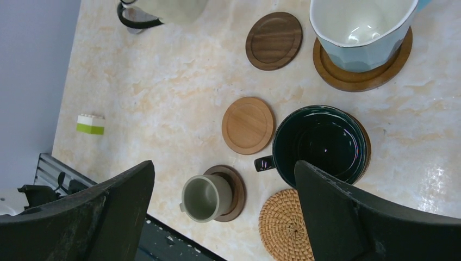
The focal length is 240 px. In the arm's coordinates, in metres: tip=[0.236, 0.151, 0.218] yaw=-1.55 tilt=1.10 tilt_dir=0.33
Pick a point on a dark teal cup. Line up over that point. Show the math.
Dark teal cup: pixel (321, 137)
Spot straight below the gripper: (281, 165)
Error right in the picture ≈ 0.030 m
Error up in the picture ≈ 0.037 m
Picture right, in the arm's axes = (cos(yaw), sin(yaw)) = (cos(-1.55), sin(-1.55)) = (0.021, -1.000)
Picture up, in the arm's axes = (-sin(yaw), cos(yaw)) = (1.000, 0.021)
Move = error right × picture right + error up × picture up = 0.030 × (0.021, -1.000) + 0.037 × (1.000, 0.021) = (0.038, -0.029) m
New position = tip + move = (0.236, 0.151) + (0.038, -0.029) = (0.274, 0.122) m
Distance to move = √(0.038² + (-0.029)²) = 0.048 m
Already lined up (within 0.02 m)? 0.048 ≥ 0.02, so no
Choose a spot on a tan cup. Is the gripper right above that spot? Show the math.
Tan cup: pixel (207, 192)
Spot straight below the gripper: (281, 165)
Error right in the picture ≈ -0.147 m
Error up in the picture ≈ -0.043 m
Picture right, in the arm's axes = (cos(yaw), sin(yaw)) = (cos(-1.55), sin(-1.55)) = (0.021, -1.000)
Picture up, in the arm's axes = (-sin(yaw), cos(yaw)) = (1.000, 0.021)
Move = error right × picture right + error up × picture up = -0.147 × (0.021, -1.000) + (-0.043) × (1.000, 0.021) = (-0.046, 0.146) m
New position = tip + move = (0.236, 0.151) + (-0.046, 0.146) = (0.190, 0.297) m
Distance to move = √((-0.046)² + 0.146²) = 0.153 m
Lined up (within 0.02 m)? 0.153 ≥ 0.02, so no
